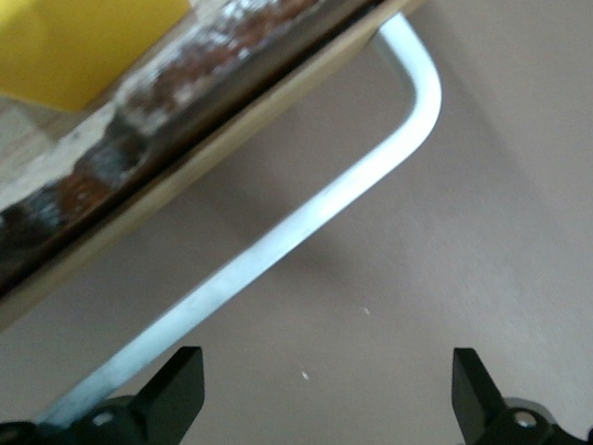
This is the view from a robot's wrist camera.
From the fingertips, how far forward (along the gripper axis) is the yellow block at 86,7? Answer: 1.0 cm
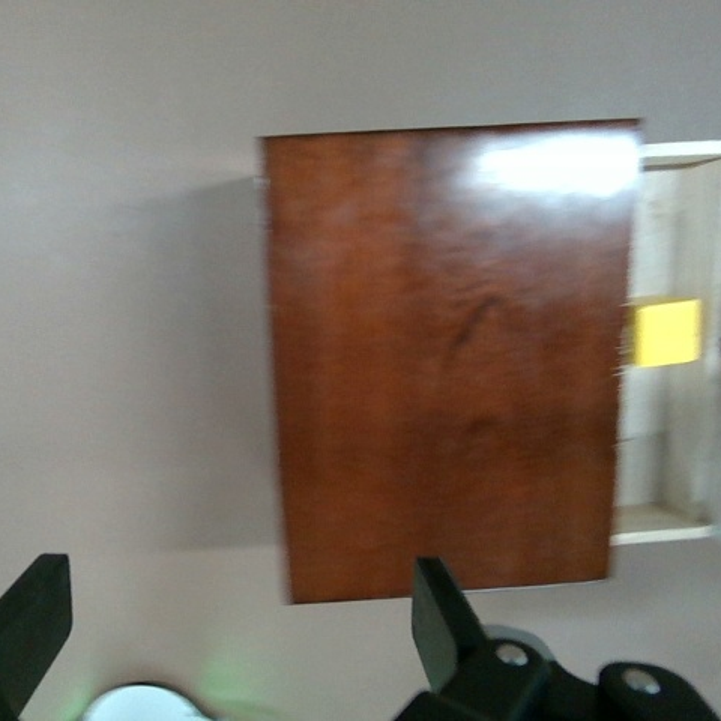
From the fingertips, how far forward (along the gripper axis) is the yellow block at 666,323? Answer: 29.3 cm
